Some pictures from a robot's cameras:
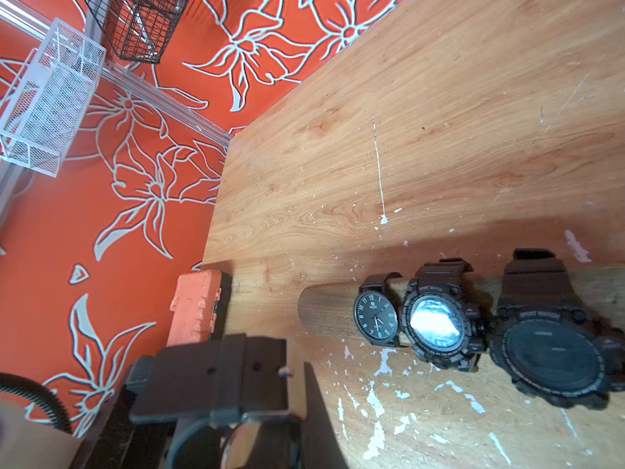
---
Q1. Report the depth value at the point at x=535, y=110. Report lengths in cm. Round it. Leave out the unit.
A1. 26

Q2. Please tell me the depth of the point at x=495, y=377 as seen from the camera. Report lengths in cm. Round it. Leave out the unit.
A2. 22

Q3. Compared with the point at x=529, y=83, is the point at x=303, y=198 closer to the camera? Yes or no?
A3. No

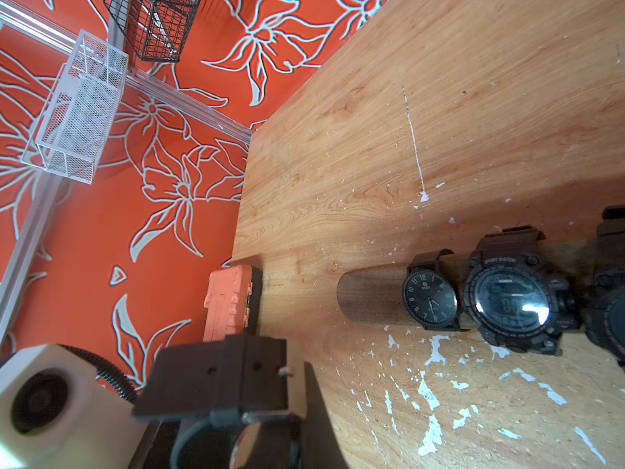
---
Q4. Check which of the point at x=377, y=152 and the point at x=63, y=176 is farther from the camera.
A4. point at x=63, y=176

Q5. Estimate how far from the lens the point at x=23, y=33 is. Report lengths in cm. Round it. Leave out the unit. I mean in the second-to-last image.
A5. 49

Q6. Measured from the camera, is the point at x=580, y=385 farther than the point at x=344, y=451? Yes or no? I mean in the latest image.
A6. No

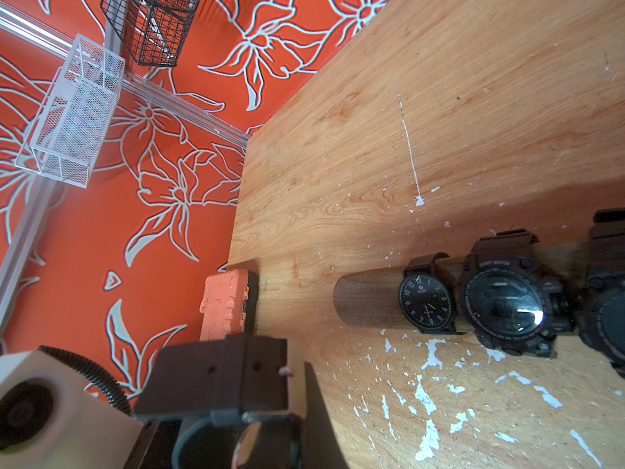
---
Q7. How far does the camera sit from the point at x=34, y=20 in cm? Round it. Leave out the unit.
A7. 51

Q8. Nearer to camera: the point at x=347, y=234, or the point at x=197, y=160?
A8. point at x=347, y=234

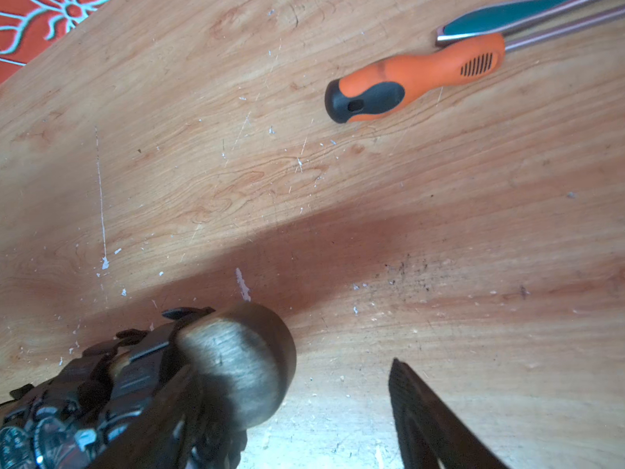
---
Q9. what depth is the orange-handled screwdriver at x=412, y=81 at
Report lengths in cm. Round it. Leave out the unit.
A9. 17

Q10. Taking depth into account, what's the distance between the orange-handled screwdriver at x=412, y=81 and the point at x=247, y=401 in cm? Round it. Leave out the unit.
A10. 19

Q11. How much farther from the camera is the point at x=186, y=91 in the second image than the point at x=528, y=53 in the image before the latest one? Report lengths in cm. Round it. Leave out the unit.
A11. 45

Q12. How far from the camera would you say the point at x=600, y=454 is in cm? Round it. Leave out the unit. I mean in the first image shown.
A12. 18

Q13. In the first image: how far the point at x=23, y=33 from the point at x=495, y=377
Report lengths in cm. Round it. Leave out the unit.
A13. 93

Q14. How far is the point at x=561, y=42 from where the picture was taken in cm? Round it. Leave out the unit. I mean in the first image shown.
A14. 26

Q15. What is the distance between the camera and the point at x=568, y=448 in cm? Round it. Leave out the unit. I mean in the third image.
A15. 19

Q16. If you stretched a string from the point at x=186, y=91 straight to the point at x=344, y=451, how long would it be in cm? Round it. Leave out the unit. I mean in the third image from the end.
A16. 86

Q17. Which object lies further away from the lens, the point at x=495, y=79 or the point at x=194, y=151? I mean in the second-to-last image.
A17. point at x=194, y=151

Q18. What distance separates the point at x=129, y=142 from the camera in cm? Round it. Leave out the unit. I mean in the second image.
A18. 65

